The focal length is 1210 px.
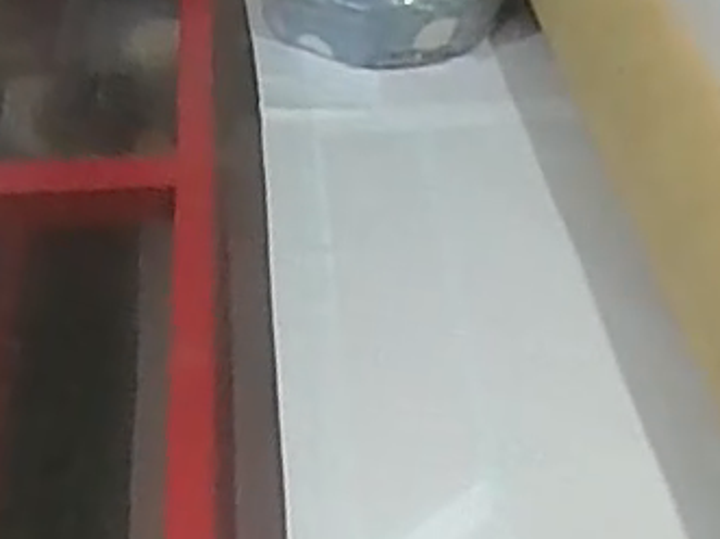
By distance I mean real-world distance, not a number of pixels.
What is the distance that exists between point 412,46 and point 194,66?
200 millimetres

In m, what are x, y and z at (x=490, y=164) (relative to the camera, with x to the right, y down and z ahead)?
(0.108, -0.087, 0.999)

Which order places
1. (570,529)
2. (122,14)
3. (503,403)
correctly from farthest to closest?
(122,14), (503,403), (570,529)

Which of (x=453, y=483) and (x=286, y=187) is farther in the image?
(x=286, y=187)

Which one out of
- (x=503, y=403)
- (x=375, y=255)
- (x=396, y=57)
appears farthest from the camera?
(x=396, y=57)

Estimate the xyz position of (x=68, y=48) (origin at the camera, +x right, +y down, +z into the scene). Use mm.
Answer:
(-392, -298, 1657)

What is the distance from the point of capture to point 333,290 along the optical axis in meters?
0.90

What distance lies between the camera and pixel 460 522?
0.75 metres

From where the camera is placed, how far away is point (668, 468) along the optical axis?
76.8cm

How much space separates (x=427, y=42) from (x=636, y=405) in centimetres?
43.1

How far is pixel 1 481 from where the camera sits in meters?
1.18

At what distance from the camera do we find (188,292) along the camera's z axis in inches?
34.94

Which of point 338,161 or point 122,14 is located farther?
point 122,14

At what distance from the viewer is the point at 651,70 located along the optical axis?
88.9 cm

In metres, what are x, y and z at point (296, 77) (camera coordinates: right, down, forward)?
(-0.056, -0.172, 1.091)

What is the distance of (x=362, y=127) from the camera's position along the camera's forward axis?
103.2cm

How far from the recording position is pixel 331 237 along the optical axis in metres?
0.93

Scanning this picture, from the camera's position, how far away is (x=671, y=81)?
879mm

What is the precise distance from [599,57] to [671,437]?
331 millimetres

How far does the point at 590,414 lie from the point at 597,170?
0.811ft

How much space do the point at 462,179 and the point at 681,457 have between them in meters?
0.32

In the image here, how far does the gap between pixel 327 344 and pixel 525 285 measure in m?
0.16

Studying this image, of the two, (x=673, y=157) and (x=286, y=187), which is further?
(x=286, y=187)
